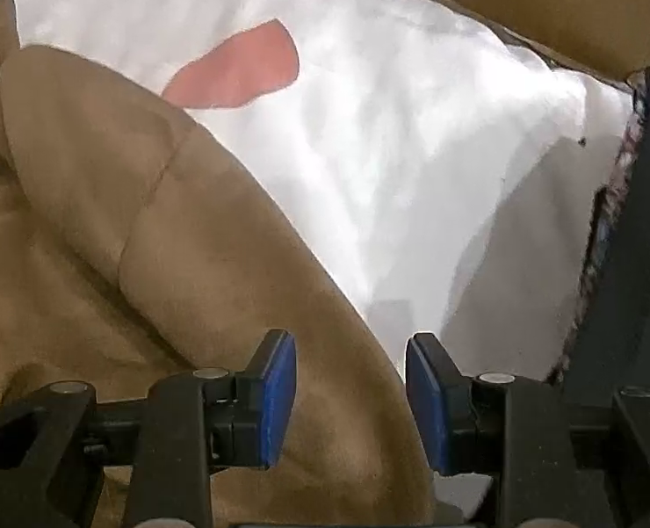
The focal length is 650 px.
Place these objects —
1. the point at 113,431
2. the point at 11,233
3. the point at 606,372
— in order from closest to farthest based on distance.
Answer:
the point at 113,431 < the point at 606,372 < the point at 11,233

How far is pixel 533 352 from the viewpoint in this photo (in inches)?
10.62

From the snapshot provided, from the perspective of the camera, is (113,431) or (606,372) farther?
(606,372)

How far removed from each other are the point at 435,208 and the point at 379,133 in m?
0.049

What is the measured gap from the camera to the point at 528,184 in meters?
0.305

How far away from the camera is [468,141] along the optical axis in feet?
1.031

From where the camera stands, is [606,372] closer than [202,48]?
Yes

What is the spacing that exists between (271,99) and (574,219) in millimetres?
162

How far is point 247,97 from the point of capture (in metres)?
0.328

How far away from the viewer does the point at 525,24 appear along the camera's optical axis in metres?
0.359

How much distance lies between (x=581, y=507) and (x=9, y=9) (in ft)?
1.042

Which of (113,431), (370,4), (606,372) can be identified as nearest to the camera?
(113,431)

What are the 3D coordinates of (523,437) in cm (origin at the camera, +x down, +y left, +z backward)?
(2.2, -2.4, -7.8)

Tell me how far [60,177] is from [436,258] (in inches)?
6.38

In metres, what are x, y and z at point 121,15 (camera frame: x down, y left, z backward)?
(-0.142, 0.121, -0.354)

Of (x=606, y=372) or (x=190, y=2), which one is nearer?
(x=606, y=372)

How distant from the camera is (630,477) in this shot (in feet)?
0.245

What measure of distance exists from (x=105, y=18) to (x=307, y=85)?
0.434ft

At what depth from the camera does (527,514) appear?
0.062m

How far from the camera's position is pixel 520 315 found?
27.8cm

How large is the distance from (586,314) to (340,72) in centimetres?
20.4

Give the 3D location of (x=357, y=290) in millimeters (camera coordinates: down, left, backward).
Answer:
(11, -14, -284)

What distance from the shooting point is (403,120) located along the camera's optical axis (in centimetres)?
32.0
